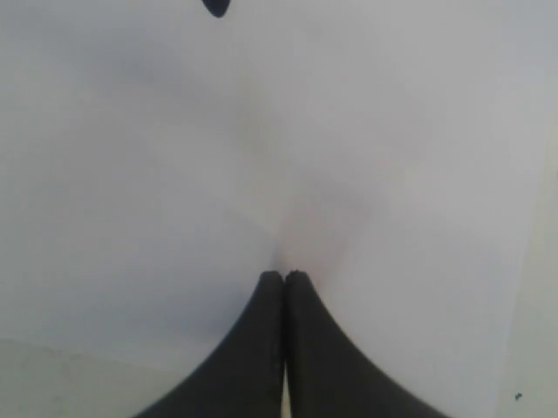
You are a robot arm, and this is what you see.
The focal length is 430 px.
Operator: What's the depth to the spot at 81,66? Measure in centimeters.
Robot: approximately 12.3 centimeters
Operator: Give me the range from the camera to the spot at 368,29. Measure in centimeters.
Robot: approximately 15.5 centimeters
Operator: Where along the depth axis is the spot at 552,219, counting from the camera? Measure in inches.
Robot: approximately 6.9 inches
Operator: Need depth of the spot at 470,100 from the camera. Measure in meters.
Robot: approximately 0.167 meters
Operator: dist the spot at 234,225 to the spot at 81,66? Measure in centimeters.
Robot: approximately 6.3 centimeters
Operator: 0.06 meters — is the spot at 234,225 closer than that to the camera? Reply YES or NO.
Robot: NO
